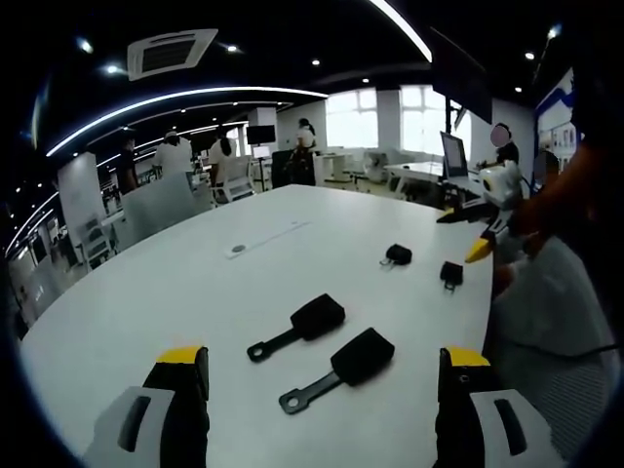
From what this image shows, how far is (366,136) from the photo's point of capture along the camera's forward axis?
4549mm

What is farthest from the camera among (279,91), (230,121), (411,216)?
(230,121)

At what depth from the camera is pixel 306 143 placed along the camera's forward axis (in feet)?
11.087

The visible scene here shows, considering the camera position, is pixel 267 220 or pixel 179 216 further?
pixel 179 216

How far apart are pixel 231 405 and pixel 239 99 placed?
6.388 m

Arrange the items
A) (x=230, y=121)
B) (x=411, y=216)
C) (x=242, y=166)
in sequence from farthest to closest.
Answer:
(x=230, y=121), (x=242, y=166), (x=411, y=216)

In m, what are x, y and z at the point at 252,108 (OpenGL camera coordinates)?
(-2.324, 4.669, -5.323)

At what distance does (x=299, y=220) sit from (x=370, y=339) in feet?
1.769

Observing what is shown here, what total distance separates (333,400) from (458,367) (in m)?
0.187

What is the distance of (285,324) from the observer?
317mm

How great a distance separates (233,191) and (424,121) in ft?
13.405

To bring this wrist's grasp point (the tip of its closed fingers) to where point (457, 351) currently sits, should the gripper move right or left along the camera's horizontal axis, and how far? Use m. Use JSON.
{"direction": "right", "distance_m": 0.069}

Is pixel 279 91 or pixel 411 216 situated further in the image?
pixel 279 91

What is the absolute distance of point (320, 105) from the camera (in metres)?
5.014

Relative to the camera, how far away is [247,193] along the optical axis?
2.669 m

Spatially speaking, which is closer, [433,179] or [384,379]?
[384,379]

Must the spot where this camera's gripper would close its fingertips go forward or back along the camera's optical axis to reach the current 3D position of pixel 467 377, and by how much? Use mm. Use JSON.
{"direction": "back", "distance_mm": 54}

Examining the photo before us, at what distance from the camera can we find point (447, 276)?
0.370 meters

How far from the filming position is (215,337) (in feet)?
0.942

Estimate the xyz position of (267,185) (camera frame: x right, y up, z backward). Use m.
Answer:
(-1.209, 1.425, -4.266)

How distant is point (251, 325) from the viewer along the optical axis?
314mm

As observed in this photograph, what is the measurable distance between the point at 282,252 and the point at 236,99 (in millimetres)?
6017

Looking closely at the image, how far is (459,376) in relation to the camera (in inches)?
2.53

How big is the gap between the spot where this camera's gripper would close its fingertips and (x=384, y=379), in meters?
0.167

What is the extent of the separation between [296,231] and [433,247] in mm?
403

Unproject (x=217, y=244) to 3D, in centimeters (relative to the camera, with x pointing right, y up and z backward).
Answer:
(-33.3, 2.0, -59.6)

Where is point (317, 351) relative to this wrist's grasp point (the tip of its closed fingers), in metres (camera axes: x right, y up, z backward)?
(-0.011, -0.085, -0.153)
